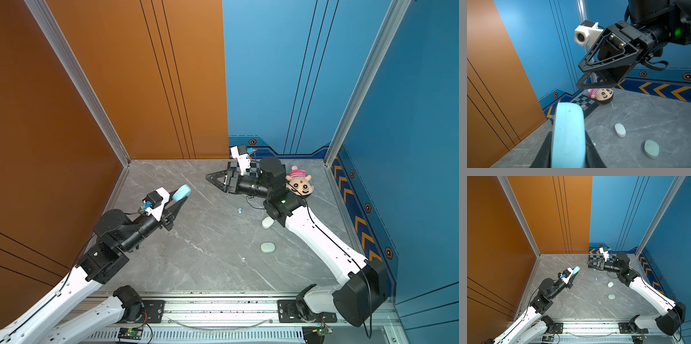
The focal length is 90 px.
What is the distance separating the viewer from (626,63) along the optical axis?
0.485 ft

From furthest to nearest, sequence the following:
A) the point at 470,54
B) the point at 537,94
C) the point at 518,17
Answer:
the point at 537,94 > the point at 518,17 > the point at 470,54

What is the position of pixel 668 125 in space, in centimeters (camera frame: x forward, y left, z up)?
(48.3, -39.9, -17.4)

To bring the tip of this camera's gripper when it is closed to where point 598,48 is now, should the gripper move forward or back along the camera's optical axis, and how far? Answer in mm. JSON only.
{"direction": "forward", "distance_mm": 62}

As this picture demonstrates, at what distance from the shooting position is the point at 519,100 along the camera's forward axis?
53.7cm

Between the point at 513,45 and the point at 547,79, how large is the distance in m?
0.283

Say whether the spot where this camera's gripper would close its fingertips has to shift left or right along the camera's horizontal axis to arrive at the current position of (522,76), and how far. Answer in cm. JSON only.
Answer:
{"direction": "left", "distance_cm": 33.1}

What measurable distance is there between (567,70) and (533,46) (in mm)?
312

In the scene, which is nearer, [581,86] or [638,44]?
[638,44]

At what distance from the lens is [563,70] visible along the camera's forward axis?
74.9cm

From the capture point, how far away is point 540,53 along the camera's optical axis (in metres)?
0.595

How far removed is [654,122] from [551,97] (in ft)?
2.011

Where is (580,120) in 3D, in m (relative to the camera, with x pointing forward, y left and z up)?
(0.079, -0.001, -0.028)

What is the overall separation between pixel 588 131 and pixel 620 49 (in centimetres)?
47.4

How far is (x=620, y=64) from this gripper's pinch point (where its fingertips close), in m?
0.117

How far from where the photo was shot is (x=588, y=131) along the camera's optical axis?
0.528 metres

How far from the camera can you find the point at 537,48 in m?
0.580

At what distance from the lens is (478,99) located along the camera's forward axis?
401 mm

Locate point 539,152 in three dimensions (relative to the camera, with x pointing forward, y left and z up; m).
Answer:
(0.063, 0.027, -0.044)

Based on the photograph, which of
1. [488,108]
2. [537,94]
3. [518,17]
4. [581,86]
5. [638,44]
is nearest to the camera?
[638,44]

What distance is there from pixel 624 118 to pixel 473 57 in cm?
80.6

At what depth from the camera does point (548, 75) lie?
26.03 inches

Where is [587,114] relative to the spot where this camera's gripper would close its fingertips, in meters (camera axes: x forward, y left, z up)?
(0.530, -0.065, -0.138)

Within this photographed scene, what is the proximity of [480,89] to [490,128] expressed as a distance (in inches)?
7.94

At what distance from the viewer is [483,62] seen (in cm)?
39.6

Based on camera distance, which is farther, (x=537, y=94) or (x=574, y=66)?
(x=574, y=66)

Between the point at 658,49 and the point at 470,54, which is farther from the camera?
the point at 470,54
